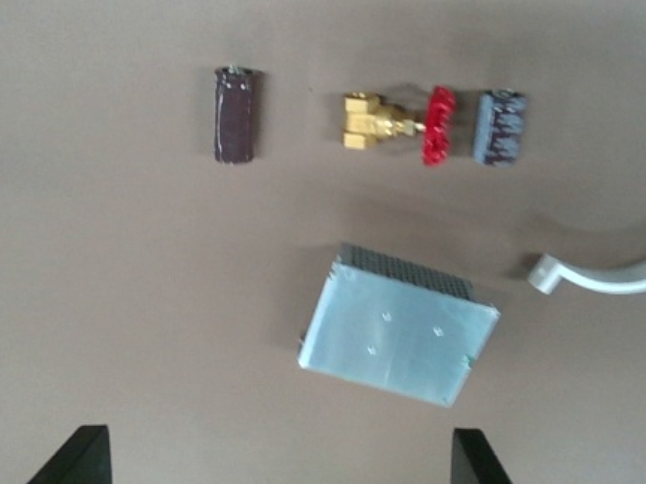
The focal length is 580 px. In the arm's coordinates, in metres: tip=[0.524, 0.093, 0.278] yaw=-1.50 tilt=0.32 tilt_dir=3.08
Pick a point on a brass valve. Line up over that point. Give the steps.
Brass valve: pixel (374, 121)
Where the gripper would land: (319, 169)
Error right in the picture ≈ 0.038 m
Error up in the picture ≈ 0.040 m
Picture right, in the arm's axes = (cos(yaw), sin(yaw)) = (cos(-1.50), sin(-1.50)) = (0.071, -0.997)
Picture up, in the arm's axes = (-sin(yaw), cos(yaw)) = (0.997, 0.071)
Move = error right × picture right + error up × picture up = 0.038 × (0.071, -0.997) + 0.040 × (0.997, 0.071) = (0.043, -0.035) m
Target = tip + move = (0.524, 0.093) + (0.043, -0.035) = (0.567, 0.058) m
Length of the move = √(0.043² + (-0.035)²) = 0.055 m
Lined up already (within 0.02 m)? 0.055 ≥ 0.02, so no
